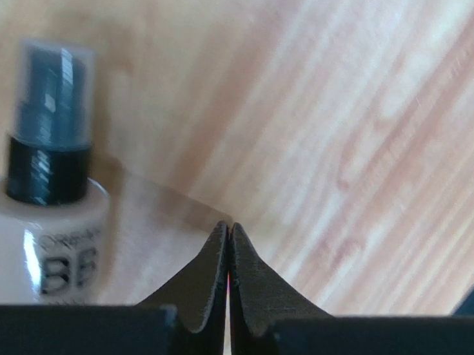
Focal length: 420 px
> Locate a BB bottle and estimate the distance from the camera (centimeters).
(43, 225), 11.9 cm
